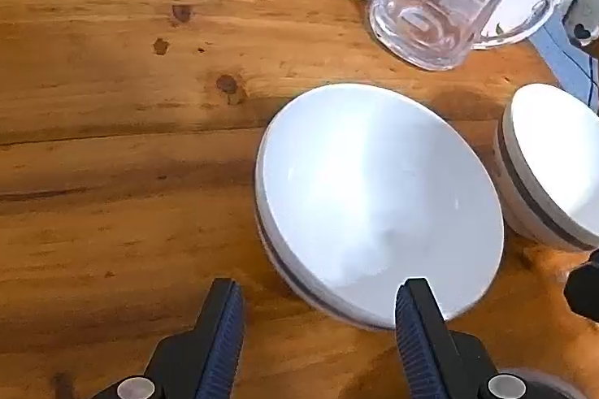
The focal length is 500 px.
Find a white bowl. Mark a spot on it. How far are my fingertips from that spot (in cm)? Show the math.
Where the fingertips would meet: pixel (314, 296), depth ≈ 13.1 cm
White bowl: pixel (370, 195), depth ≈ 21.6 cm
Ahead = object depth − fingertip depth = 21.6 − 13.1 = 8.5 cm
Right of the fingertips ≈ 2.4 cm
Down from the fingertips ≈ -2.2 cm
Straight-line distance = √(ahead² + right² + down²) = √(8.5² + 2.4² + (-2.2)²) = 9.1 cm
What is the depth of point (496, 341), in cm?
24.8
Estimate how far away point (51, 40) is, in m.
0.255
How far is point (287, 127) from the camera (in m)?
0.199
